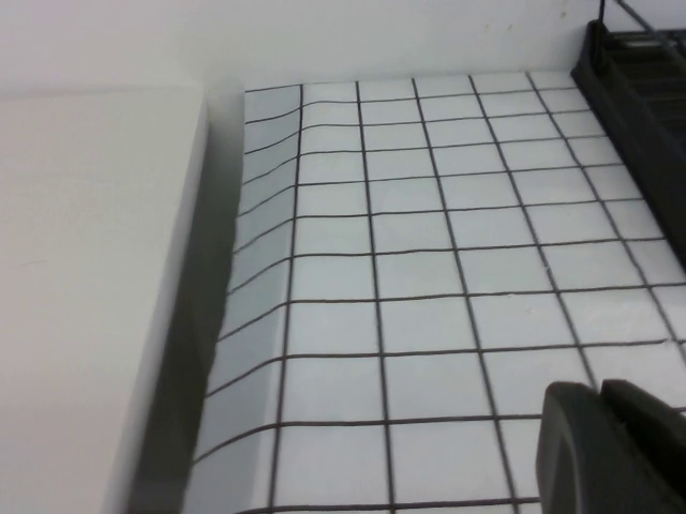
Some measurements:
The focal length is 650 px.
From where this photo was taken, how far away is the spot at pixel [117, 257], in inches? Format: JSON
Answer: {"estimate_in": 14.4}
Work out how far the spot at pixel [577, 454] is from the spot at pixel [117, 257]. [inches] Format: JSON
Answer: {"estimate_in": 12.5}
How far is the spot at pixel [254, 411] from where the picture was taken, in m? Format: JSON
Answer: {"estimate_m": 0.283}
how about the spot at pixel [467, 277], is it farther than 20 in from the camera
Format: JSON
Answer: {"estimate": false}
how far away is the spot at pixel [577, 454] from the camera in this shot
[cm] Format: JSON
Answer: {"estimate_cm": 9.0}
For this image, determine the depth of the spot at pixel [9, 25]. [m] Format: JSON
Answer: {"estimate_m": 0.488}
